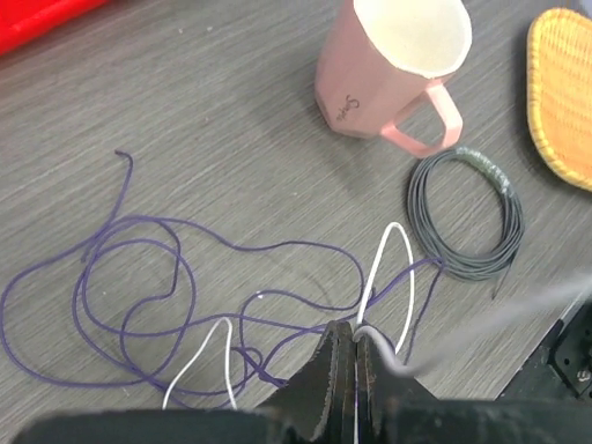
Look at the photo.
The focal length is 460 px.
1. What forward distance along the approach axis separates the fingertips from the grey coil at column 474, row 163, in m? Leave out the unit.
0.260
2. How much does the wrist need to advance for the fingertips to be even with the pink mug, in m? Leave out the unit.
0.186
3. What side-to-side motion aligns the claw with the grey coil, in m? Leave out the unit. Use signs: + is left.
-0.105
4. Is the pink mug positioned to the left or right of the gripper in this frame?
right
